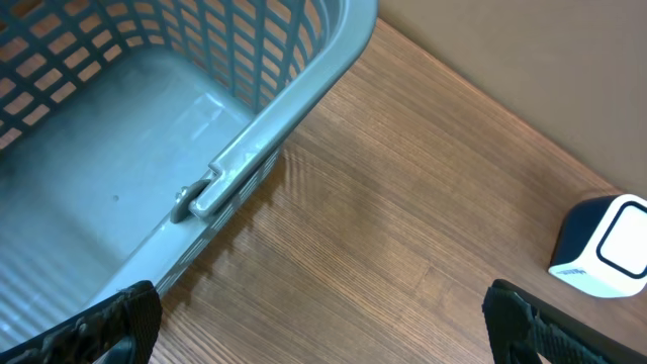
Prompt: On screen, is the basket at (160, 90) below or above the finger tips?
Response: above

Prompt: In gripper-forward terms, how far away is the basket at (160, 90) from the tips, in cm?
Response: about 34.2 cm

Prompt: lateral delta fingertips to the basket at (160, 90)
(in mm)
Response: left 204 mm

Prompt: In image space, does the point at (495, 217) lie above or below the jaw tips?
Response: above

